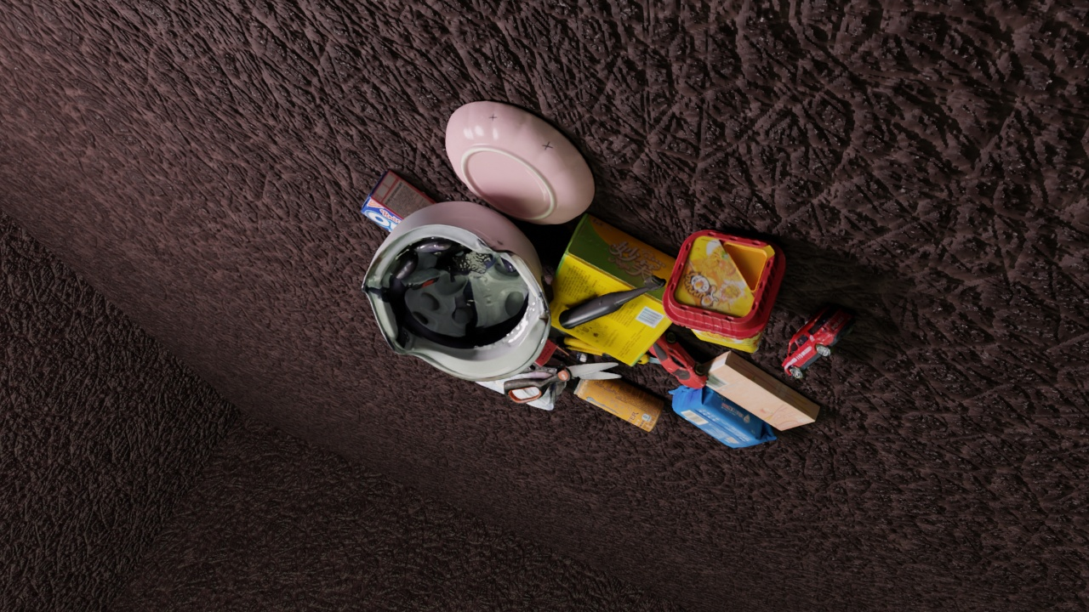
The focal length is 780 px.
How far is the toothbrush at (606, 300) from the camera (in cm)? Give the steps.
Opposite edges: (558, 322), (665, 280)
Real size parallel to the image plane ≈ 13.7 cm
Size in pixels = √((665 - 558)² + (322 - 280)²) = 115 px
Depth = focal length · real size / size in pixels = 780 · 13.7 / 115 = 92.9 cm
